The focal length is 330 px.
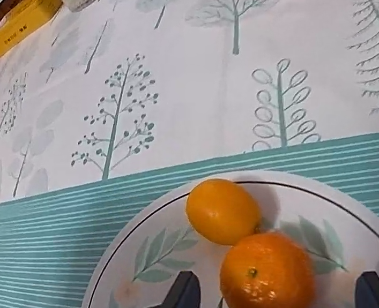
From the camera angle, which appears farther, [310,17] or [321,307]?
[310,17]

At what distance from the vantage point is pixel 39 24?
0.528 meters

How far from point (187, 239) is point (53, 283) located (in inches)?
4.50

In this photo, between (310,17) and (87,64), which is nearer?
(310,17)

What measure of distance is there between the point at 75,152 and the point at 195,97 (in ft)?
0.371

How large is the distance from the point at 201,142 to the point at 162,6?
203 millimetres

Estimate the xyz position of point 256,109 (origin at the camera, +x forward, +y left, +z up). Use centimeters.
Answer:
(19.8, -4.1, 2.8)

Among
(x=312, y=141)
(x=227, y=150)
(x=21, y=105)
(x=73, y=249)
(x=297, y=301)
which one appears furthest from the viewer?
(x=21, y=105)

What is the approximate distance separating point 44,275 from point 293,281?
18.9cm

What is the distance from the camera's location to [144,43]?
0.996 ft

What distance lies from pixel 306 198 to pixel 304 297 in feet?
0.187

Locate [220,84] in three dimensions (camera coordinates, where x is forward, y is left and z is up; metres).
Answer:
(0.225, -0.020, 0.048)

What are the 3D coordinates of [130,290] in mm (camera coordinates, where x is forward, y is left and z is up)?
(177, 37, -77)

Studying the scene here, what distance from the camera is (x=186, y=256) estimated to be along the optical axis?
17.0 cm

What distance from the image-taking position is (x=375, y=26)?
0.192 m

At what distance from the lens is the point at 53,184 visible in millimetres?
261

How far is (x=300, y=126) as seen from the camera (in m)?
0.178

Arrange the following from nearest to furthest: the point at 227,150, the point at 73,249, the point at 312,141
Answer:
the point at 312,141
the point at 227,150
the point at 73,249

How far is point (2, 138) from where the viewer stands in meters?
0.366

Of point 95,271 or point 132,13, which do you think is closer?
point 95,271

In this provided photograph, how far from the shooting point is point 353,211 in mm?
140

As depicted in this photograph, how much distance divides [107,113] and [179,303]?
0.666 feet

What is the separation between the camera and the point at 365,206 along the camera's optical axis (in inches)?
5.45
